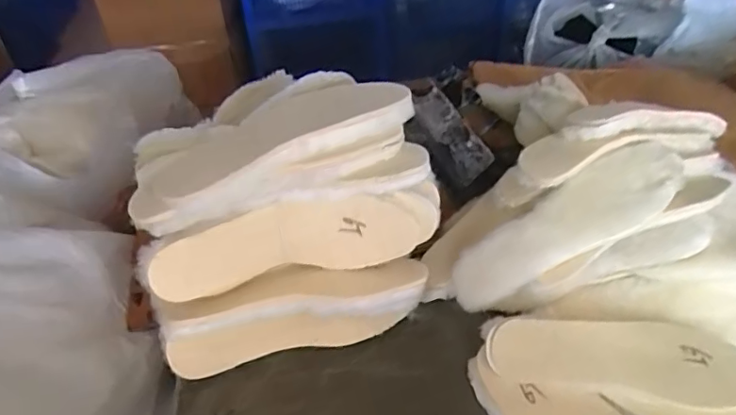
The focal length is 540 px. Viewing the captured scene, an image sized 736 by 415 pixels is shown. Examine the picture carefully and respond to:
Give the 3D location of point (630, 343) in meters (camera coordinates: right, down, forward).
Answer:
(0.279, 0.144, 0.564)

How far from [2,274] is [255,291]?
283mm

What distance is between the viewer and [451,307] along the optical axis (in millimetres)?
648

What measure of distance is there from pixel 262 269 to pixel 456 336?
0.780 ft

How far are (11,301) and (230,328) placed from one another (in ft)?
0.80

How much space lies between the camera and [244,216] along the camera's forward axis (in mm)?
554

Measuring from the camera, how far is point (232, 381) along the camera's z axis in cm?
60.4

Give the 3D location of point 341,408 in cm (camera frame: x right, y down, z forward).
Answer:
(-2.8, 21.7, 58.0)

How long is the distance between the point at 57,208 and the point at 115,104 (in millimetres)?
214

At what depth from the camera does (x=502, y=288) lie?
598 millimetres

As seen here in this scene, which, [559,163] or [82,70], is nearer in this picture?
[559,163]

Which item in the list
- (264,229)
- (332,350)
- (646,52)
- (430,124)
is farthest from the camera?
(646,52)

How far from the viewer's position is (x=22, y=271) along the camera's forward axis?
624 mm

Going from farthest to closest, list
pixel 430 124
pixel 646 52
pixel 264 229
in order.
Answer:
pixel 646 52, pixel 430 124, pixel 264 229

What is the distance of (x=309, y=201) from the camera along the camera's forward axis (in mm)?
553

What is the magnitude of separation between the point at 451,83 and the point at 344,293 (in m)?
0.48

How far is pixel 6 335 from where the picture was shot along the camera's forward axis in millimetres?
564

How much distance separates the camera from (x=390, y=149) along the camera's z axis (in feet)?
1.84

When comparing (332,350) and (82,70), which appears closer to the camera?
(332,350)

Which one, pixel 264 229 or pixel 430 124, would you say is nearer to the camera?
pixel 264 229

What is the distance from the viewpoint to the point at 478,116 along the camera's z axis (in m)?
0.84

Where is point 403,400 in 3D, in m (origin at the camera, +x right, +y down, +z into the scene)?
(0.039, 0.211, 0.588)

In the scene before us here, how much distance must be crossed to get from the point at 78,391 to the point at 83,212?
355mm
